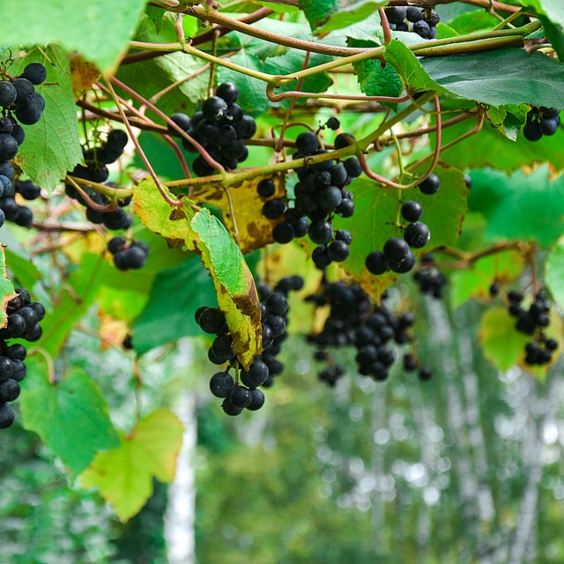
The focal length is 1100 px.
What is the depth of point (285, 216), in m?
0.78
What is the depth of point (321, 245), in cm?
77.0
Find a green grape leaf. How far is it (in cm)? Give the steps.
Pixel: (212, 257)
Opposite edges: (149, 178), (260, 351)
Apparent size = √((260 - 149)² + (351 - 178)²) = 206 px
Physical size ≈ 11.7 cm
Depth = focal length × physical size / apparent size = 1100 × 11.7 / 206 = 62.5 cm
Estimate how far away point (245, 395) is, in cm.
63.5
